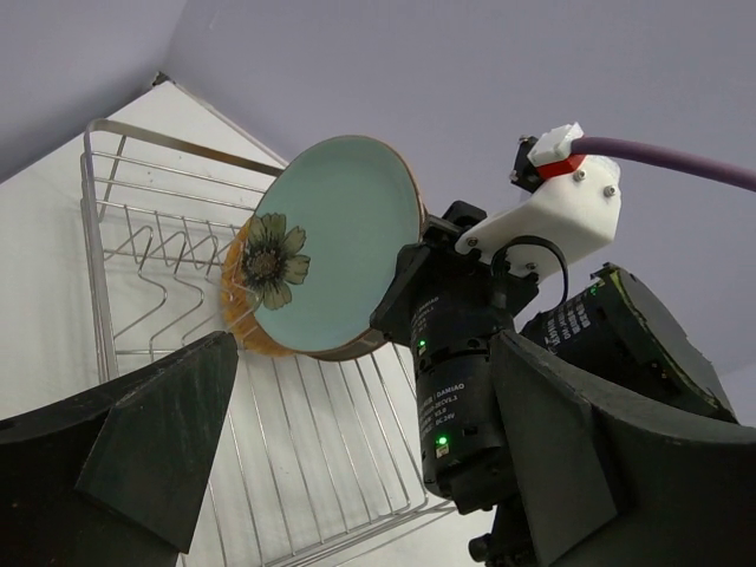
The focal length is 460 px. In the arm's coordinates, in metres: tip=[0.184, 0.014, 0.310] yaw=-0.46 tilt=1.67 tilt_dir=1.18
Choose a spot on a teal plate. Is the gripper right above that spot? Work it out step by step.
Teal plate: at (336, 248)
Spot straight below the gripper: (107, 563)
Offset right in the picture ~ 0.060 m
Offset up in the picture ~ 0.224 m
Picture right, in the arm's axes = (cos(yaw), sin(yaw)) = (cos(-0.46), sin(-0.46)) = (0.896, -0.444)
Picture up, in the arm's axes = (-sin(yaw), cos(yaw)) = (0.444, 0.896)
Move = offset right * picture right + offset up * picture up = 0.060 * (0.896, -0.444) + 0.224 * (0.444, 0.896) = (0.153, 0.174) m
Goal = tip + move = (0.184, 0.014) + (0.153, 0.174) = (0.337, 0.188) m
Length of the move = sqrt(0.153**2 + 0.174**2) = 0.232 m
Lined up (within 0.02 m)? 0.232 >= 0.02, so no
